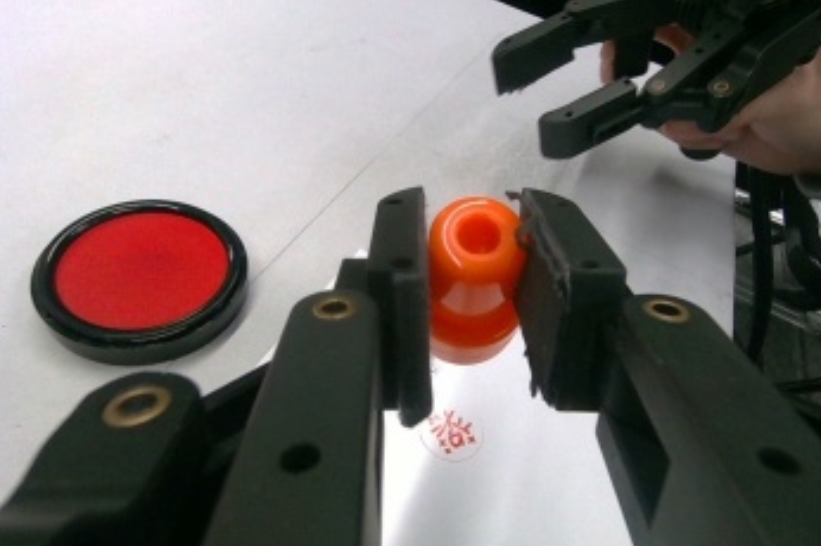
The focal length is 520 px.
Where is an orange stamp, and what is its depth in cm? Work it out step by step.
Position in the image: (475, 276)
Opposite edges: (478, 198), (478, 362)
Size in pixels = 362 − 198 = 164 px
True size ≈ 3.4 cm
Distance from the camera = focal length × true size / size in pixels = 520 × 3.4 / 164 = 10.8 cm
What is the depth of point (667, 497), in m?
0.061
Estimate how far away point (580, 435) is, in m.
0.194
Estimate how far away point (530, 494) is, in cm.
17.5
